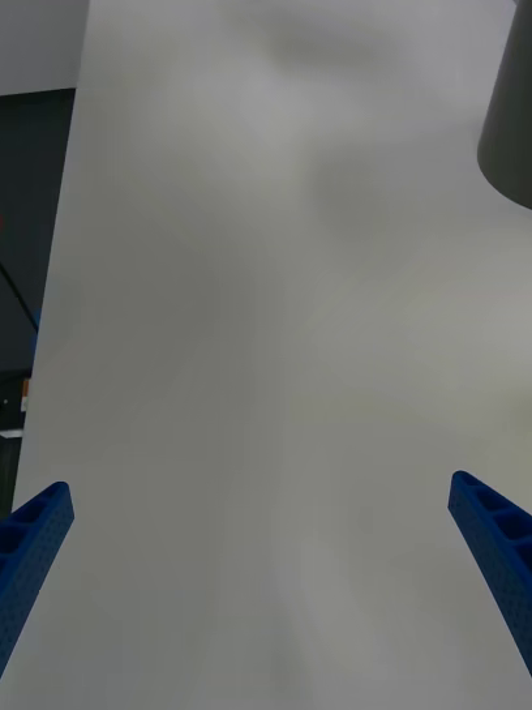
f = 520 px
Is the separation between point (434, 120) and the camera under 830 millimeters?
[1] No [2] Yes
Answer:
[2] Yes
How much is the distance from point (364, 563) to point (434, 120)?
[1] 270 millimeters [2] 471 millimeters
Answer:
[2] 471 millimeters
Which is nearest the camera out of point (151, 54) and point (300, 676)?
[1] point (151, 54) [2] point (300, 676)
Answer:
[2] point (300, 676)
